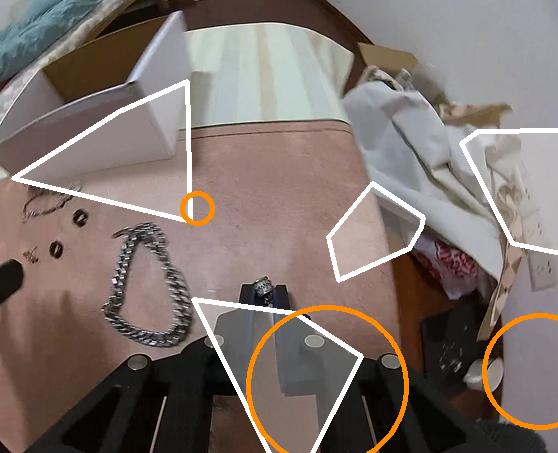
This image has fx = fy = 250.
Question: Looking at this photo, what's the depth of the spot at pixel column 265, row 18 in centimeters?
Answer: Approximately 113.7 cm.

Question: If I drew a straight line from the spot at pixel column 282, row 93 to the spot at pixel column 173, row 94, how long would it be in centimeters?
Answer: I get 9.0 cm.

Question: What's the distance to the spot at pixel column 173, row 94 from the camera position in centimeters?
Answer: It's roughly 15.8 cm from the lens.

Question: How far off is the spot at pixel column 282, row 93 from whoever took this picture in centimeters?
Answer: Roughly 19.2 cm from the viewpoint.

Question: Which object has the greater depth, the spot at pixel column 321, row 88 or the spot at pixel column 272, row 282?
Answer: the spot at pixel column 321, row 88

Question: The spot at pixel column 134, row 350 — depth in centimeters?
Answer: Roughly 11.4 cm from the viewpoint.

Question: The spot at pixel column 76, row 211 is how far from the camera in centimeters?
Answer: The camera is 14.4 cm from the spot at pixel column 76, row 211.

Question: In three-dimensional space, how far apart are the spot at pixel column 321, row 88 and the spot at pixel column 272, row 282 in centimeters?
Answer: Best guess: 17.2 cm.

